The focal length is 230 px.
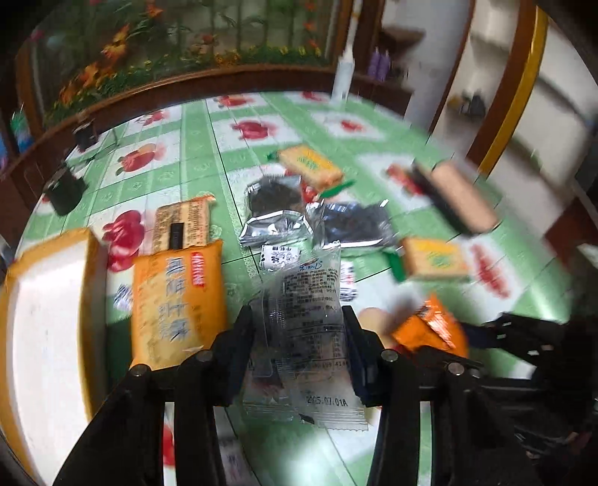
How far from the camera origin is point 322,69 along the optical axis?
41.59 inches

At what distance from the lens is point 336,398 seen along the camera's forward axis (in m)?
0.087

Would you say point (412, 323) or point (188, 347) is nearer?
point (188, 347)

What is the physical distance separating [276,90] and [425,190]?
1.164 m

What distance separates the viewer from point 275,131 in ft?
1.207

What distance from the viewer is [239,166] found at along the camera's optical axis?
0.951 feet

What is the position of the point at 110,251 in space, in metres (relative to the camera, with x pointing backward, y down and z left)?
(-0.189, 0.000, 0.203)

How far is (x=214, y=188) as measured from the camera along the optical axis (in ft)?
0.852

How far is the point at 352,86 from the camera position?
1.166 m

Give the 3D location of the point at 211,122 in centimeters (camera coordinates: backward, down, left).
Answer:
(-37.9, -25.4, 16.8)

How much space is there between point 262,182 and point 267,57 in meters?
1.217

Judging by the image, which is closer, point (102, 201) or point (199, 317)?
point (199, 317)

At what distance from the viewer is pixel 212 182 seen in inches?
10.43

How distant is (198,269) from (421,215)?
27.6 centimetres

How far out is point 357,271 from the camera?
0.212 metres

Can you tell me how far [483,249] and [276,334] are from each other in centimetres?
33.0

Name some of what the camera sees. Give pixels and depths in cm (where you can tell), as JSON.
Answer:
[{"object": "orange packet", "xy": [175, 303], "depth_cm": 13.3}, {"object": "clear snack packet", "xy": [305, 336]}, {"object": "orange-rimmed white box", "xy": [49, 300]}]

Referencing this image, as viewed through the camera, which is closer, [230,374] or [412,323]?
[230,374]
